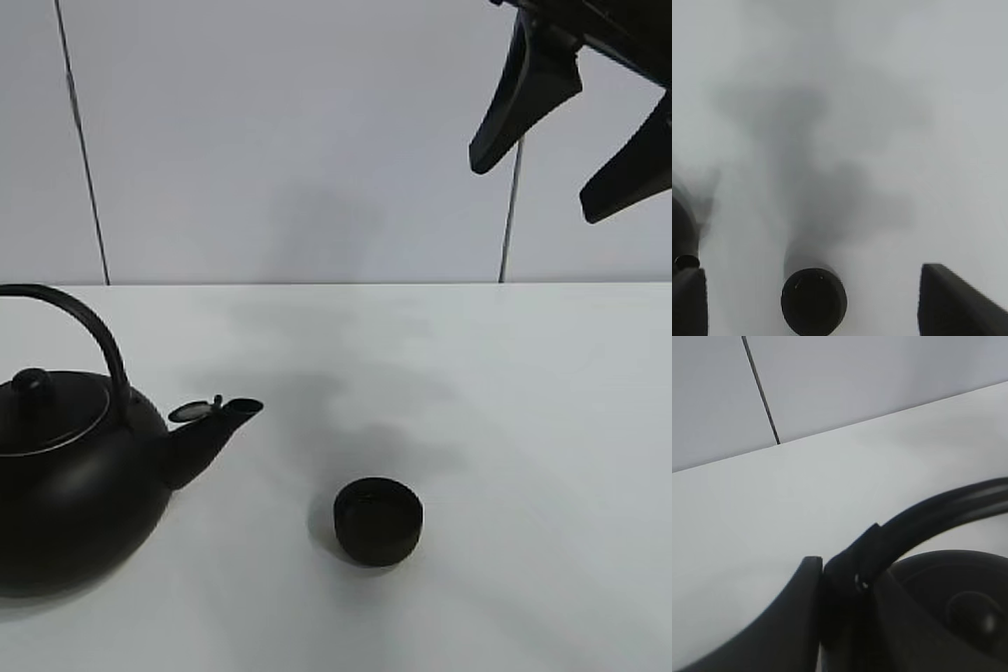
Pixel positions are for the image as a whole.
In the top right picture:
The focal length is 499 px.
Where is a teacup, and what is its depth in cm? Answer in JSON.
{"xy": [812, 302], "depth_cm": 30.0}
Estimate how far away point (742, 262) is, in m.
0.352
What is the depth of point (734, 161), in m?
0.358
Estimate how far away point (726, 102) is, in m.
0.364
